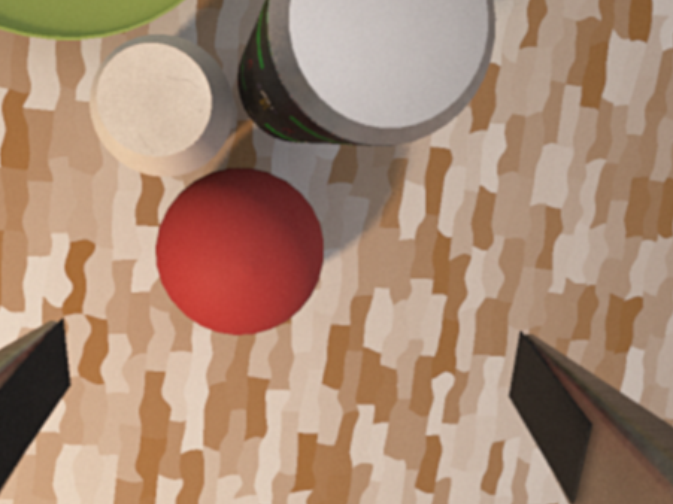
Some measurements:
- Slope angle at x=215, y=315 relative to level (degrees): 42
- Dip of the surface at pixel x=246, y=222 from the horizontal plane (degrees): 27
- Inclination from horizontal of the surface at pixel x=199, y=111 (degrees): 0
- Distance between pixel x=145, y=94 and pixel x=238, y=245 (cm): 6
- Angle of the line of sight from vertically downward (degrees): 17
